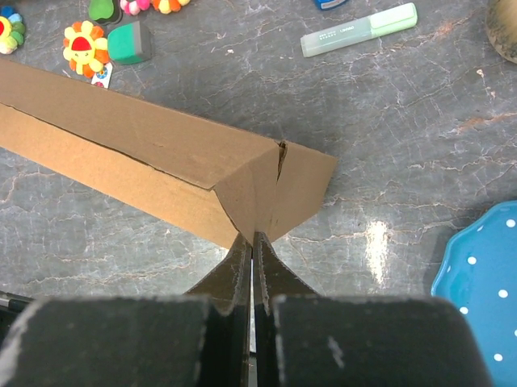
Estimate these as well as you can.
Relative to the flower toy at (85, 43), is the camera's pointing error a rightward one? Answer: yes
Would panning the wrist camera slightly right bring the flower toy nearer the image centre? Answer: no
